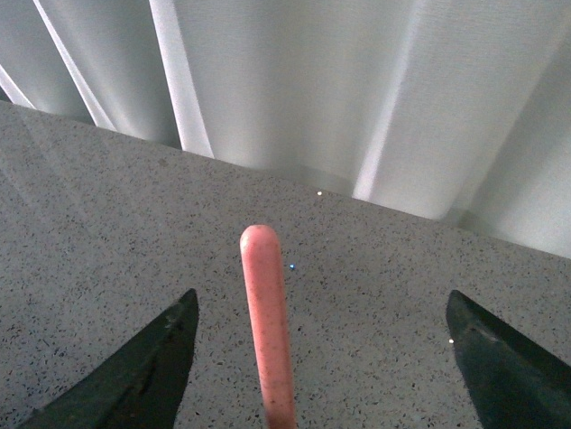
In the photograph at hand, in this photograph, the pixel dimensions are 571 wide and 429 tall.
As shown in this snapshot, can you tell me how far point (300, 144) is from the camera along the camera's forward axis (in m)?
0.370

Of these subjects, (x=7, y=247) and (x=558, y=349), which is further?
(x=7, y=247)

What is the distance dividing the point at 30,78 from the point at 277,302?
50.4 cm

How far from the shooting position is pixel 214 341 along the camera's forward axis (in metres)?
0.263

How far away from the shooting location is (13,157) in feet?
1.320

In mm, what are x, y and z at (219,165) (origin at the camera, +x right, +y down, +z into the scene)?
(-71, -53, 391)

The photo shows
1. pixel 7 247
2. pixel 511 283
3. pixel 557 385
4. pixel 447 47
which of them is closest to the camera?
pixel 557 385

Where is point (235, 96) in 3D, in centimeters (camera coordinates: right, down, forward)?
(-4.5, -10.7, 32.5)

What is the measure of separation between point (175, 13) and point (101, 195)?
0.630 feet

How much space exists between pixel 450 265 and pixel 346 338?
0.382 feet

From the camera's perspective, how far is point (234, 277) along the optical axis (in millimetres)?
300

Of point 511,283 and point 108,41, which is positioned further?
point 108,41

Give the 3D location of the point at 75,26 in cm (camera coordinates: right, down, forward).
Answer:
(-19.0, -17.0, 32.4)

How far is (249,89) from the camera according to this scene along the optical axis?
0.318 meters

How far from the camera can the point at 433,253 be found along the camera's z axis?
0.316 meters

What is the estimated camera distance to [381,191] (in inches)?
13.51

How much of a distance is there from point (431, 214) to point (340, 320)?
0.479 feet

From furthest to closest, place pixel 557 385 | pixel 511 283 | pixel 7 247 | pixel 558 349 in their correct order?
1. pixel 7 247
2. pixel 511 283
3. pixel 558 349
4. pixel 557 385

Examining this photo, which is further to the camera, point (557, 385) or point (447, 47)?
point (447, 47)

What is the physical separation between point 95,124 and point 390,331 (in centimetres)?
42.7

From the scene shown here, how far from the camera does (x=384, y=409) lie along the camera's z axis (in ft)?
0.768

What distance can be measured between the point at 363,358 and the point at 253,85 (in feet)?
0.783

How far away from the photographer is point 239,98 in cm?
32.6
